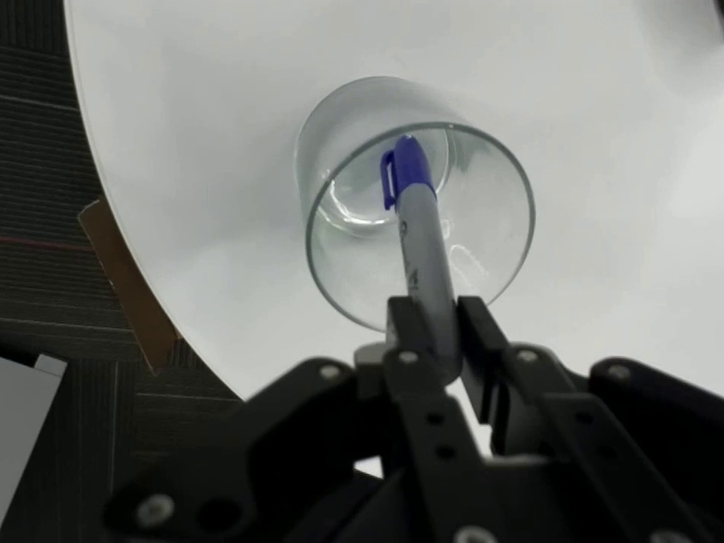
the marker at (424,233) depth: 7 in
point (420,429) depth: 4 in
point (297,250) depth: 11 in
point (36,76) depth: 32 in
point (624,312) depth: 14 in
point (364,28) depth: 9 in
